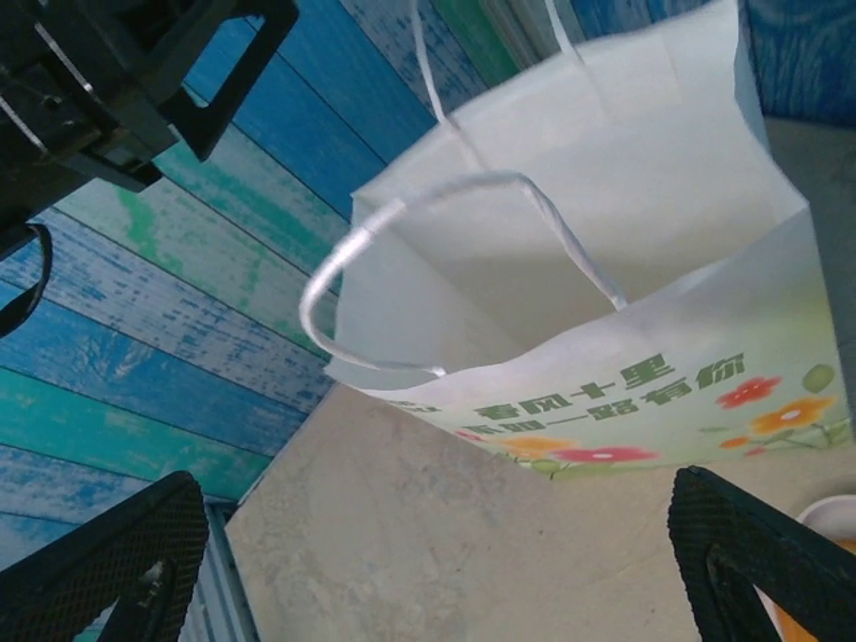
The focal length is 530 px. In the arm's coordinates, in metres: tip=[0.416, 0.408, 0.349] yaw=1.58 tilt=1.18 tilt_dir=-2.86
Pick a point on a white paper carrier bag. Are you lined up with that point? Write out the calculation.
White paper carrier bag: at (610, 317)
Spot straight below the gripper: (742, 631)
Error right in the picture ≈ 0.022 m (measured parallel to the ground, though from here the point appears left of the landing spot)
Error up in the picture ≈ 0.075 m
Picture right, in the arm's axes = (cos(yaw), sin(yaw)) = (cos(1.58), sin(1.58)) = (-0.009, 1.000)
Picture up, in the arm's axes = (-sin(yaw), cos(yaw)) = (-1.000, -0.009)
Move = error right * picture right + error up * picture up = 0.022 * (-0.009, 1.000) + 0.075 * (-1.000, -0.009) = (-0.075, 0.021) m
New position = tip + move = (0.416, 0.408) + (-0.075, 0.021) = (0.341, 0.429) m
Length of the move = sqrt((-0.075)^2 + 0.021^2) = 0.078 m
Lined up (within 0.02 m)? 0.078 >= 0.02, so no
